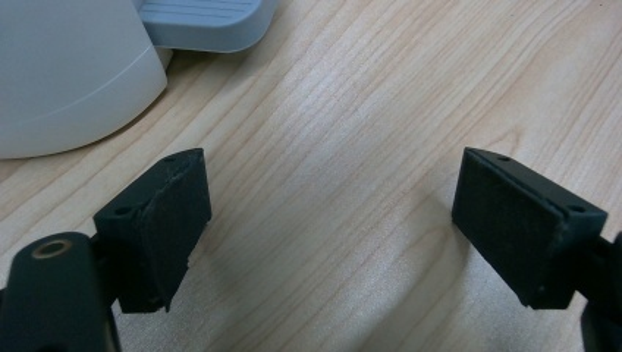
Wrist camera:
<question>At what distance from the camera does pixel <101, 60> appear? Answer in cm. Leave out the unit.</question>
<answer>8.8</answer>
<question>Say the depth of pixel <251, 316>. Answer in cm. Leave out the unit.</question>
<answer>9.0</answer>
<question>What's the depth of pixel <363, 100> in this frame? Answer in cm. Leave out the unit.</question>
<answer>12.1</answer>
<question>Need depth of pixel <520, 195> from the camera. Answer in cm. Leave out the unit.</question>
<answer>6.6</answer>
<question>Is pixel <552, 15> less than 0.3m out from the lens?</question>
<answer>Yes</answer>
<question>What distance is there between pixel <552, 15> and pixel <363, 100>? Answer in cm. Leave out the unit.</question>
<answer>10.2</answer>
